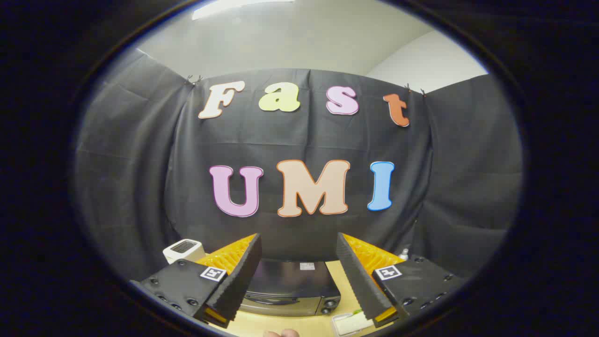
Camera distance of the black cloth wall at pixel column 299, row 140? I'd say 78.9 cm.
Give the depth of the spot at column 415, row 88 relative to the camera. About 87.5 cm.
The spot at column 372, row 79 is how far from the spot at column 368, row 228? About 125.4 cm, straight-line.
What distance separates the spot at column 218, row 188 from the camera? Its depth is about 73.4 cm.
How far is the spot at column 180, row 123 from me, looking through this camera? About 70.9 cm.
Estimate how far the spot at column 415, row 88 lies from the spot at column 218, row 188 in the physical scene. Looks like 178.1 cm.
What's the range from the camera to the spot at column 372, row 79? Approximately 90.4 cm.
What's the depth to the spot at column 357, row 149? The depth is 82.6 cm.
